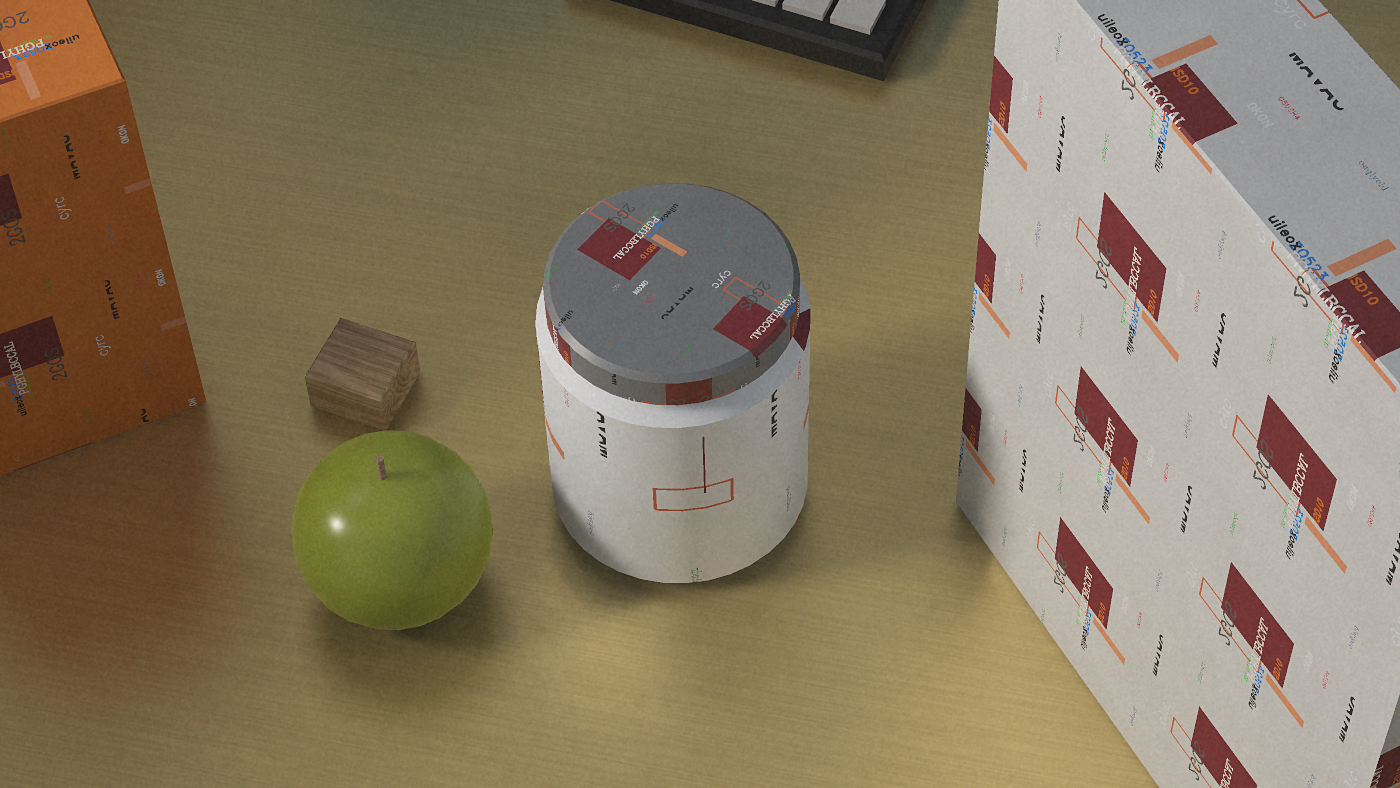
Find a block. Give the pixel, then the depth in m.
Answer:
(362,374), 1.027 m

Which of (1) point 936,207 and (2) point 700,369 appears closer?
(2) point 700,369

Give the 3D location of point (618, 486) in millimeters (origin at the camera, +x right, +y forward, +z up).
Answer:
(-26, 951, -29)

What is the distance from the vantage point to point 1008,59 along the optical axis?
32.69 inches

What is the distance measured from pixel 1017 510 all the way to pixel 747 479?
0.09 meters

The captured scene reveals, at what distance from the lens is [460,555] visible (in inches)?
37.55

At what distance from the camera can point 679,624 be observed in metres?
0.99

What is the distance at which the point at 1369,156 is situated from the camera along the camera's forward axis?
2.446 ft

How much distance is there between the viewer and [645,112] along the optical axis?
112.0cm

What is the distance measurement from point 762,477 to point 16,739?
0.827 feet

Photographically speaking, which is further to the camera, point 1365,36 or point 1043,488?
point 1365,36

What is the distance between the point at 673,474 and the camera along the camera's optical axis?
939 millimetres

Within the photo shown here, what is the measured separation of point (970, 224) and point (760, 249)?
17.0 centimetres

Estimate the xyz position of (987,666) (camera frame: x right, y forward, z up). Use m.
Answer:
(0.093, 0.974, -0.088)

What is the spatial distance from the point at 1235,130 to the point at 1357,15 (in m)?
0.41

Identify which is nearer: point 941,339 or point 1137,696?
point 1137,696

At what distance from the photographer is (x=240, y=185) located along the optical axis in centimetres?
110.2

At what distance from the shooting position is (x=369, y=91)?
1129 mm
